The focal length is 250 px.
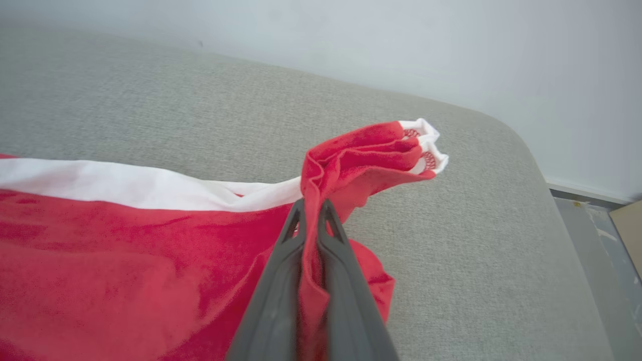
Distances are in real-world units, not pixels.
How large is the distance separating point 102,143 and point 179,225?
10.9cm

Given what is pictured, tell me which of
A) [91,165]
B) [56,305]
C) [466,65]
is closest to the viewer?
[56,305]

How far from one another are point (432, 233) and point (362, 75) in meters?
0.364

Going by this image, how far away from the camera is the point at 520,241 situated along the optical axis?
0.234 m

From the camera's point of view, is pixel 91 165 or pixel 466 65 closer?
pixel 91 165

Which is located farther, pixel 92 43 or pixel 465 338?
pixel 92 43

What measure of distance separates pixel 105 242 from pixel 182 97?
156 mm

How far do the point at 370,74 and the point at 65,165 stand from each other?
1.497 ft

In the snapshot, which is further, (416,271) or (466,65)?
(466,65)

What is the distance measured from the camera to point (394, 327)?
172 mm

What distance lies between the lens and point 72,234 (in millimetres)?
150

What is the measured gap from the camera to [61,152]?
185 mm

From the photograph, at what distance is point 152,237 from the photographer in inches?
6.32

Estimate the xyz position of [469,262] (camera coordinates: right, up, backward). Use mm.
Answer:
(129, -54, -209)

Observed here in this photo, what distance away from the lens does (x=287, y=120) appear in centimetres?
24.7

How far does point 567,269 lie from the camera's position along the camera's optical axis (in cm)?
23.3

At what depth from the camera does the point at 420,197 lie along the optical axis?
0.231 metres

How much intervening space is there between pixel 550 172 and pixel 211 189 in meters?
0.838

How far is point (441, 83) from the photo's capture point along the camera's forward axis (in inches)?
18.20

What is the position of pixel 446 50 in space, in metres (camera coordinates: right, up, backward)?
(0.215, 0.259, -0.410)

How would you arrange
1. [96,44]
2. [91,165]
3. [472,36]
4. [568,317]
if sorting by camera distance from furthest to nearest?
[472,36]
[96,44]
[568,317]
[91,165]

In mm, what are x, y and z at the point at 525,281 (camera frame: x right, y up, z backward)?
(186, -74, -214)

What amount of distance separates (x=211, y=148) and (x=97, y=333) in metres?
0.148
